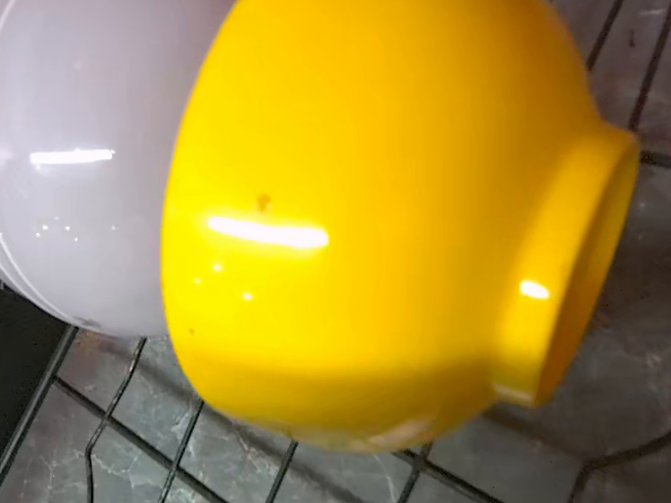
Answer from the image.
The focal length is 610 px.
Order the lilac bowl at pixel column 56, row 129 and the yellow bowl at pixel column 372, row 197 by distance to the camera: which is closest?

Should be the yellow bowl.

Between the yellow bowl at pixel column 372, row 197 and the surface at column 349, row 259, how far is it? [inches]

It comes to 0.4 in.

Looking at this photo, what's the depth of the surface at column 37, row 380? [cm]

Looks like 21.7 cm.

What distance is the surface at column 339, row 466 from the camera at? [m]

It's roughly 0.187 m from the lens.

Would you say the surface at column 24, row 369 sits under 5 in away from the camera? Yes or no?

No

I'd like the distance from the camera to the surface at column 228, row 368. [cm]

10.8 cm.

